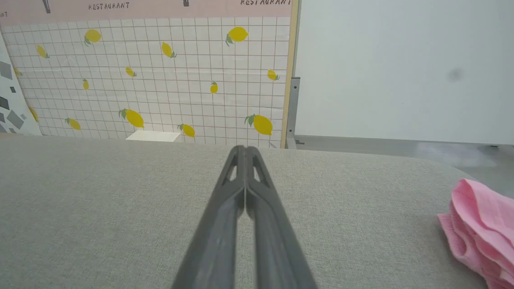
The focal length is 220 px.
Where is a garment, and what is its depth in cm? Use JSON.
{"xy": [484, 225], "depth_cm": 21.6}
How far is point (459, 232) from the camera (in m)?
0.228
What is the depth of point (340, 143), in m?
1.105
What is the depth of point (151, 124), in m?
1.034
